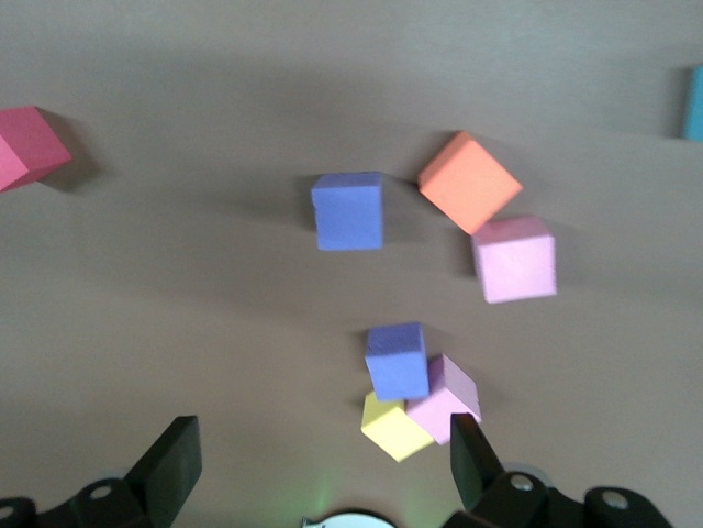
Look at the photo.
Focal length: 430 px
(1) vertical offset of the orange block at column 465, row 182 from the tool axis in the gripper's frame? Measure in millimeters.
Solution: In gripper coordinates, the vertical correction needed to align with the orange block at column 465, row 182 is 106 mm up.
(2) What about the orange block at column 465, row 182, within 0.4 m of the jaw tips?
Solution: yes
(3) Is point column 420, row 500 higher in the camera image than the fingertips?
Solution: No.
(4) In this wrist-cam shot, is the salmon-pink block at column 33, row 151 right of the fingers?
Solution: no
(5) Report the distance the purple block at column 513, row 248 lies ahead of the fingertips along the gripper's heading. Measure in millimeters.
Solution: Roughly 218 mm ahead of the tips.
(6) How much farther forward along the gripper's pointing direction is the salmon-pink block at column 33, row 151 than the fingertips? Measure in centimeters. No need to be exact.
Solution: Something like 27 cm.
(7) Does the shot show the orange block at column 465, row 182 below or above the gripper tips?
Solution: In the shot, the orange block at column 465, row 182 is above the gripper tips.
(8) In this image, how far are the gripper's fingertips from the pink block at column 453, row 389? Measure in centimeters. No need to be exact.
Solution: approx 33 cm
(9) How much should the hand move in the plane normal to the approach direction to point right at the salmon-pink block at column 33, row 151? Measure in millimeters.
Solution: It's 300 mm to the left and 142 mm up in the gripper's frame.
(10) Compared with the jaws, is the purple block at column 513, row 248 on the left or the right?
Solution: Right, I think.
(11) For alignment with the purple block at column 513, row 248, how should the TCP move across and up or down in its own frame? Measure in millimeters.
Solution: To line the gripper up with the purple block at column 513, row 248 in its own frame, it should move 154 mm to the right and 50 mm up.
